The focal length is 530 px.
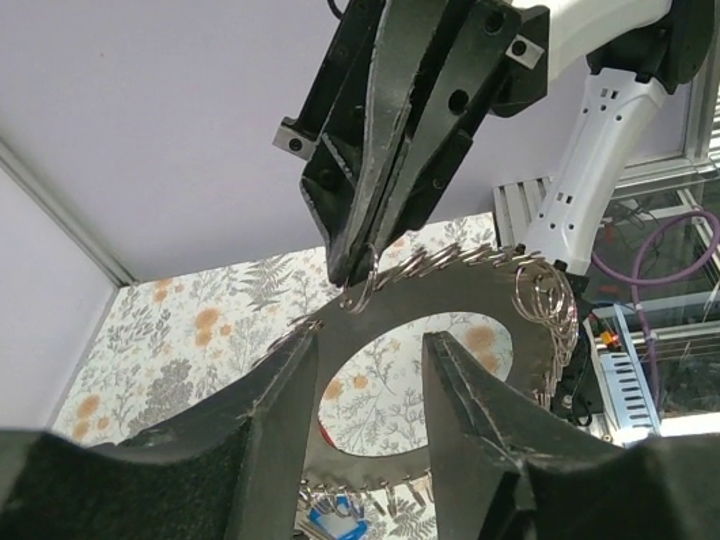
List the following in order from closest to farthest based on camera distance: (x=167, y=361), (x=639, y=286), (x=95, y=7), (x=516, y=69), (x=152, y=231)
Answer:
(x=516, y=69) → (x=639, y=286) → (x=95, y=7) → (x=167, y=361) → (x=152, y=231)

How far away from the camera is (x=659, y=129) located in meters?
0.74

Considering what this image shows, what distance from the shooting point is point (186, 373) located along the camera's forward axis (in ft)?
2.63

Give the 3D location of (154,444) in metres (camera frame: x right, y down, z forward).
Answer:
(-0.027, 0.023, 0.070)

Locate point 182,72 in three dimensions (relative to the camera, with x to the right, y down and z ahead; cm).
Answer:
(-24.9, -27.8, 75.0)

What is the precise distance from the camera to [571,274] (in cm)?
50.8

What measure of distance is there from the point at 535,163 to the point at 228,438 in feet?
2.71

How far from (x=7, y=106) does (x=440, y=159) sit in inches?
32.97

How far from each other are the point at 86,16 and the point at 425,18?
687mm

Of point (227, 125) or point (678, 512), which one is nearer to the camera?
point (678, 512)

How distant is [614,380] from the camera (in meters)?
0.57

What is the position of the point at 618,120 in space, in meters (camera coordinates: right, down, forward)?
(0.241, -0.140, 0.481)

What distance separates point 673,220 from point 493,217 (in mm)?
253

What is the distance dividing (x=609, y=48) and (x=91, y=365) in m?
0.87

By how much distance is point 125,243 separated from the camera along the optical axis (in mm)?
1002

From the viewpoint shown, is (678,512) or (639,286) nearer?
(678,512)

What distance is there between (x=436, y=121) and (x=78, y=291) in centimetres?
94.8

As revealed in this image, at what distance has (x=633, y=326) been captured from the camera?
0.61 meters

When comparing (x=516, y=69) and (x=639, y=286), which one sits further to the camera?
(x=639, y=286)

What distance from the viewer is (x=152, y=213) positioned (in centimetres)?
94.3

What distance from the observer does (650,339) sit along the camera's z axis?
1.941 ft

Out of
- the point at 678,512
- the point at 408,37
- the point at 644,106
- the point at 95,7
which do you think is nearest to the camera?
the point at 678,512

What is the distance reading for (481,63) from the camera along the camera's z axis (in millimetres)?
193
